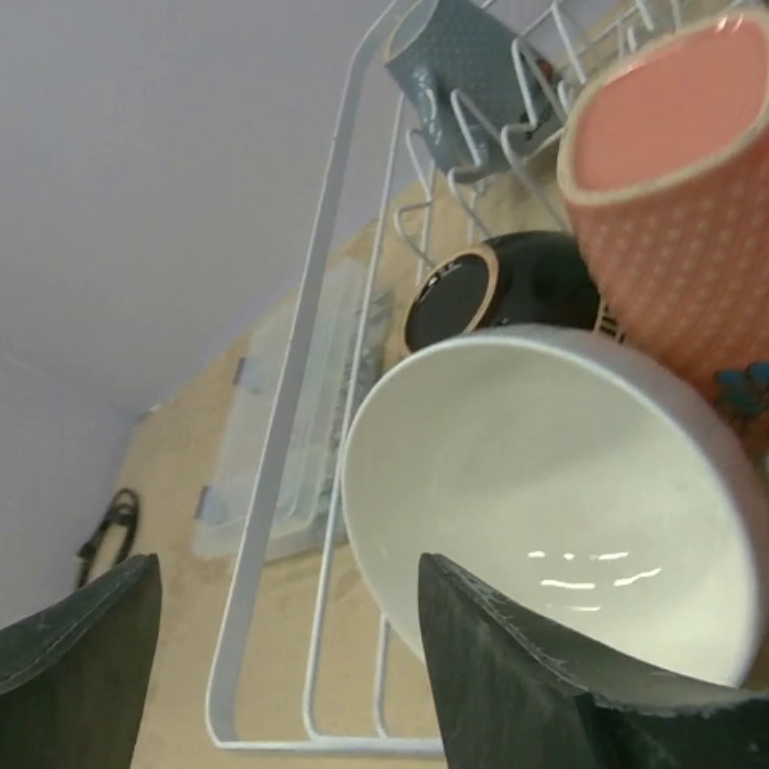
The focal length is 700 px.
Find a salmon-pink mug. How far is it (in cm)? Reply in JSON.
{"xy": [760, 215], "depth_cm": 14.1}
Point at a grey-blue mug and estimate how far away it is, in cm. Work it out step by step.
Position in the image: (449, 44)
Edges: (416, 107), (513, 58)
Span in pixels = sqrt((513 - 416)**2 + (107 - 58)**2) = 109 px
True span ~ 5.5 cm
Depth = focal length * true span / span in pixels = 700 * 5.5 / 109 = 35.3 cm
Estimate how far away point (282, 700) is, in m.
0.39
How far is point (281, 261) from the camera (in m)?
0.69
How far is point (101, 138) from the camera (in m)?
0.60
